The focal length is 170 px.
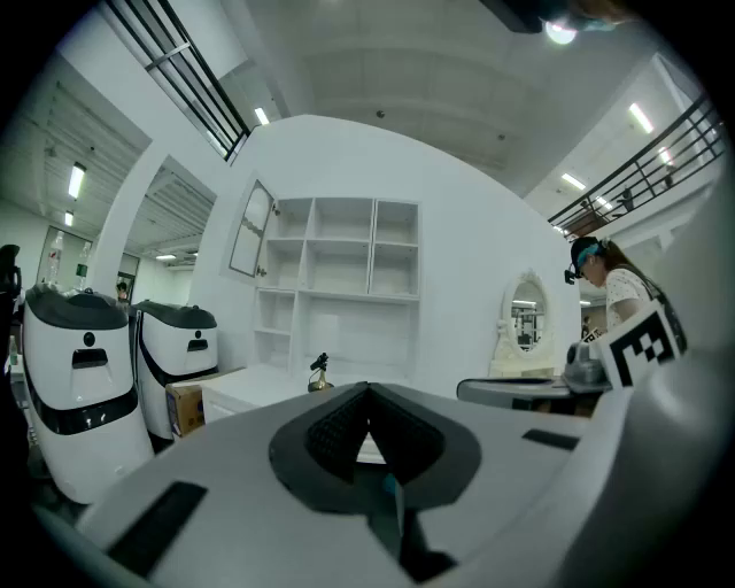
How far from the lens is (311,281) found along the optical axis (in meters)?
1.097

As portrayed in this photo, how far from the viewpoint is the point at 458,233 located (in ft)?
3.793

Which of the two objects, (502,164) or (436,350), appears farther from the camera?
(502,164)

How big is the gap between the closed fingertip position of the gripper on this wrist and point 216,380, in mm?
917

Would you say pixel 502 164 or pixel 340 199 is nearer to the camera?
pixel 340 199

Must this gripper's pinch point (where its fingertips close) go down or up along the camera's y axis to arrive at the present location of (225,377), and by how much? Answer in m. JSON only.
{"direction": "down", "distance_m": 0.346}

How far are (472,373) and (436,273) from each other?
73.6 cm

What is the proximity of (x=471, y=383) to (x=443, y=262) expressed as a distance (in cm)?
112.3

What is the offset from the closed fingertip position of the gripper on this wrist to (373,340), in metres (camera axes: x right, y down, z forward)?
(0.040, 0.230, 0.967)

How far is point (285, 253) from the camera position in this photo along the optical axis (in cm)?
115.9

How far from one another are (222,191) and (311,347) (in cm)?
184.4

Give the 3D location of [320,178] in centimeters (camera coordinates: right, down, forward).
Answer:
(-37.5, -97.7, 125.5)

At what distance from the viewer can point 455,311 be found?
3.560ft

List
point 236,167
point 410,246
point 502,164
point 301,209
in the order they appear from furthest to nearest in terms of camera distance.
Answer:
point 502,164
point 236,167
point 301,209
point 410,246

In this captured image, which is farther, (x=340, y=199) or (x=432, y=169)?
(x=432, y=169)

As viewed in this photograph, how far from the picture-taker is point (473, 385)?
139 mm

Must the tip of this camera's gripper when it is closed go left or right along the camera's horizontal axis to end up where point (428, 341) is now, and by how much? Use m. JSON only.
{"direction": "right", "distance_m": 0.398}

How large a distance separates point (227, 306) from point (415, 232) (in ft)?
4.825

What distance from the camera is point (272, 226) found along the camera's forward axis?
98.4cm

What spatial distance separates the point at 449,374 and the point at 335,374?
0.741 metres

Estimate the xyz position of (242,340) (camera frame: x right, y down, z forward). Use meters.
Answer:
(-0.922, 0.335, 1.118)

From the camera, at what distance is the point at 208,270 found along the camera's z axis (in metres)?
1.206

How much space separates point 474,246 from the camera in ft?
3.746

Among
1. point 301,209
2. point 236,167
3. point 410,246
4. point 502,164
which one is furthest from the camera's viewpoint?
point 502,164

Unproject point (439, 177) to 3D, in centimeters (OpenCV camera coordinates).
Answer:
(61.6, -100.1, 123.1)

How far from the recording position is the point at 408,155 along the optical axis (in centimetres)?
127.1

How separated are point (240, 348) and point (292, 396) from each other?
2.584 ft
